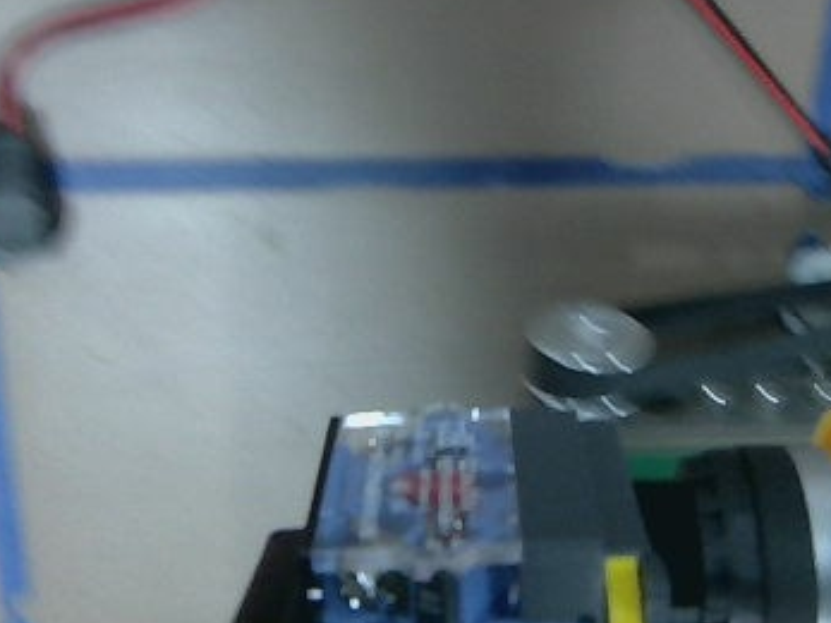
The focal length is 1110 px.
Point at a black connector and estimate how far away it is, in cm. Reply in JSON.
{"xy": [15, 200], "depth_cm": 28.8}
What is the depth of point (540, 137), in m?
0.314
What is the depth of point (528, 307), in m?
0.334
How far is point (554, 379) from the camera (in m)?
0.261
